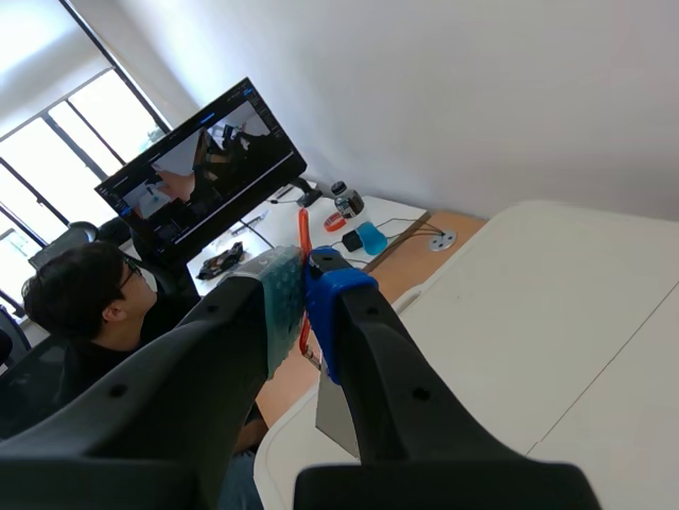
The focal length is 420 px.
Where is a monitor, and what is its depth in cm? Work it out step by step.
Location: (213, 169)
Endpoints: (133, 230), (277, 122)
Apparent span = √((277 - 133)² + (230 - 122)²) = 180 px
Physical span ≈ 60.9 cm
Distance from the camera = focal length · physical span / apparent span = 420 · 60.9 / 180 = 142.1 cm
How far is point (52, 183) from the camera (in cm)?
303.7
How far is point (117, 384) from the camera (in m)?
0.065
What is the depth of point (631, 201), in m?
0.664
